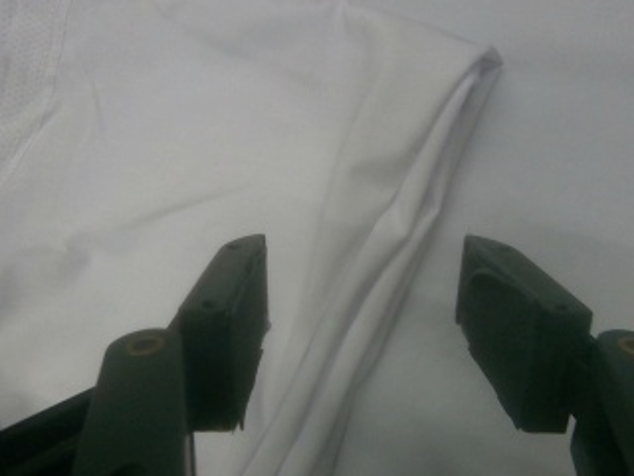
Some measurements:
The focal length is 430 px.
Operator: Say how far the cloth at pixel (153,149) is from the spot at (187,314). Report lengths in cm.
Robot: 12.7 cm
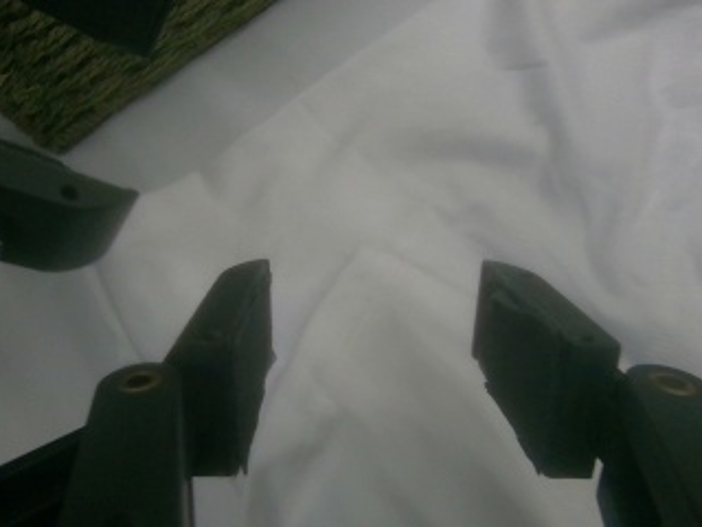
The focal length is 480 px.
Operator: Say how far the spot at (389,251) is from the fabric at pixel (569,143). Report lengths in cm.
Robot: 8.3 cm
